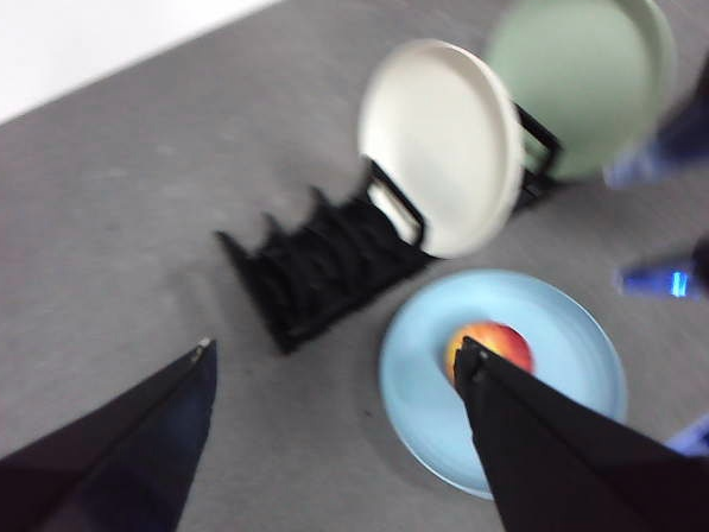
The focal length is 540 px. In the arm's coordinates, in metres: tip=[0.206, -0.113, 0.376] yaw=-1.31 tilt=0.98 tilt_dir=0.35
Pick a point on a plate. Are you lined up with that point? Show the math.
Plate: pixel (567, 365)
Going straight down, the gripper lands: below the picture
Offset right in the picture: about 0.154 m
Offset up in the picture: about 0.137 m
Picture right, in the arm's axes = (cos(yaw), sin(yaw)) = (cos(-1.31), sin(-1.31)) = (0.258, -0.966)
Picture up, in the arm's axes = (-sin(yaw), cos(yaw)) = (0.966, 0.258)
Move = offset right * picture right + offset up * picture up = 0.154 * (0.258, -0.966) + 0.137 * (0.966, 0.258) = (0.172, -0.113) m
Goal = tip + move = (0.206, -0.113) + (0.172, -0.113) = (0.378, -0.226) m
Length of the move = sqrt(0.172^2 + (-0.113)^2) = 0.206 m
Lined up (within 0.02 m)? 0.206 >= 0.02, so no
